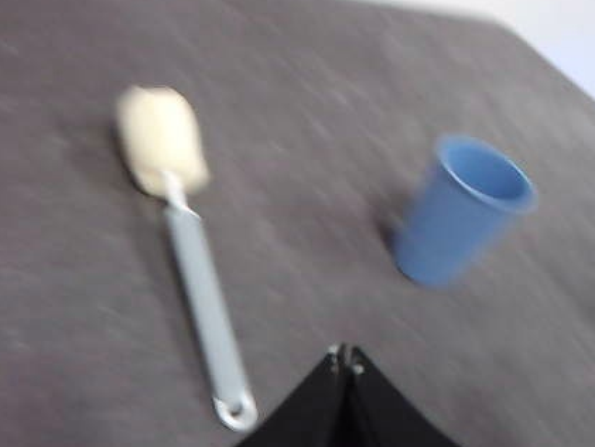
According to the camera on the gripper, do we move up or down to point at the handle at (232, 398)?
Down.

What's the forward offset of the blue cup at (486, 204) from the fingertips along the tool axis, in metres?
0.319 m.

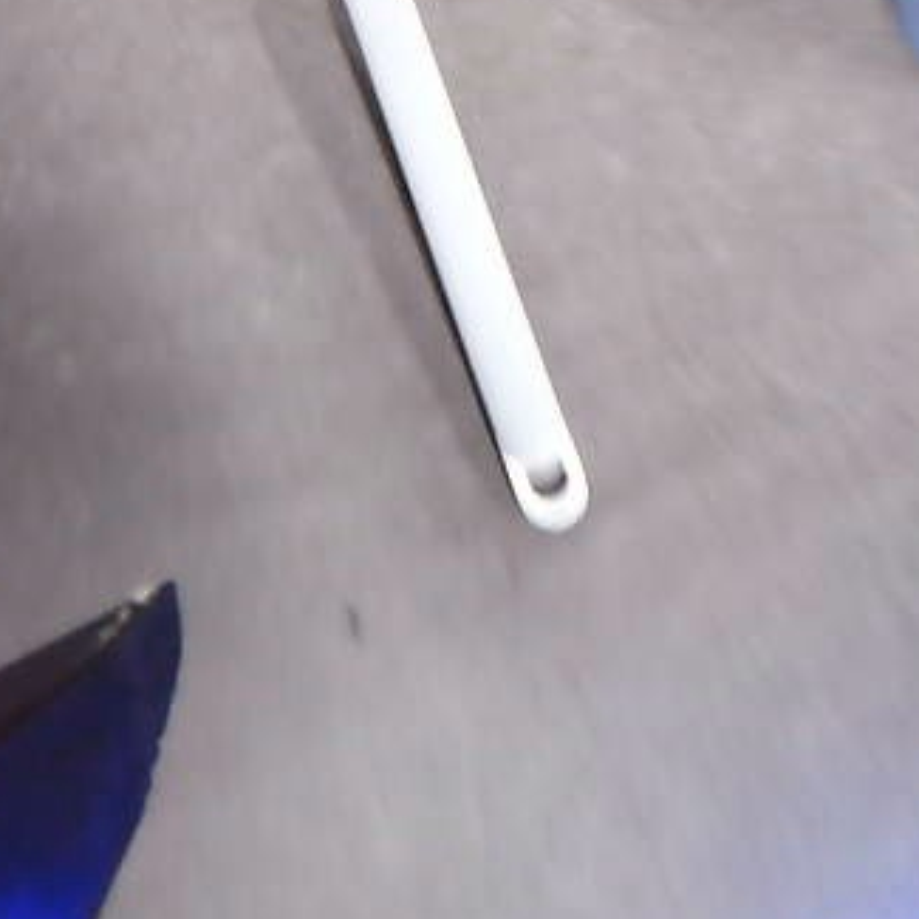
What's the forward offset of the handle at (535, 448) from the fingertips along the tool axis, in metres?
0.196 m.

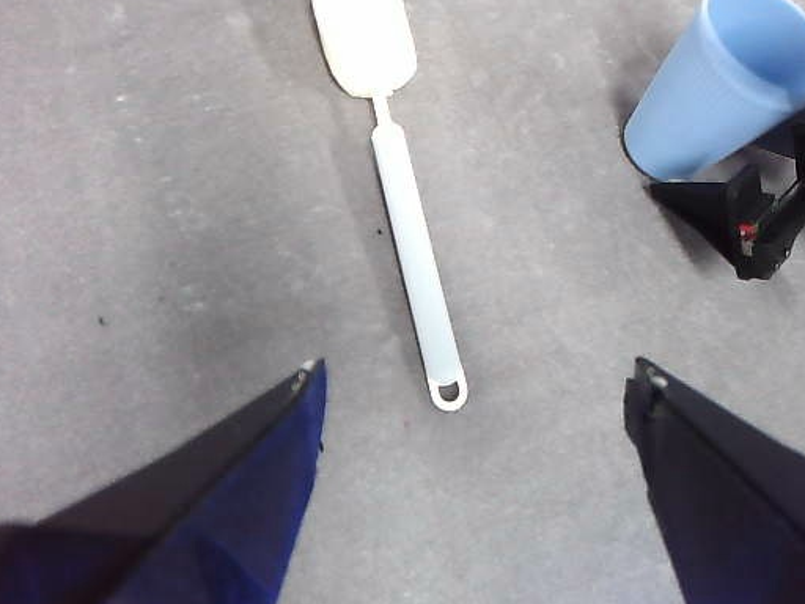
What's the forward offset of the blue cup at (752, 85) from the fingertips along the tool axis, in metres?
0.253 m.

